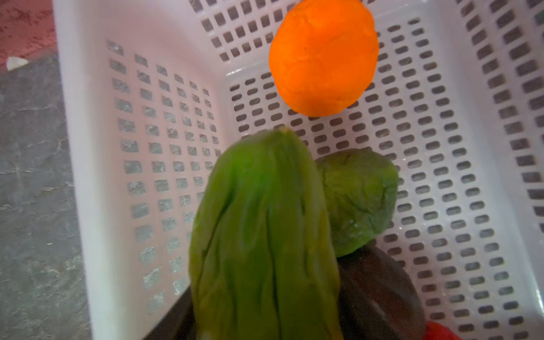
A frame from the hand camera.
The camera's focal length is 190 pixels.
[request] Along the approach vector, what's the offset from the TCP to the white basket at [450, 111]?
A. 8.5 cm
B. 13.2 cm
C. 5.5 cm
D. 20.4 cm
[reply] A
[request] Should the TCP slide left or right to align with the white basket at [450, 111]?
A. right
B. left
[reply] A
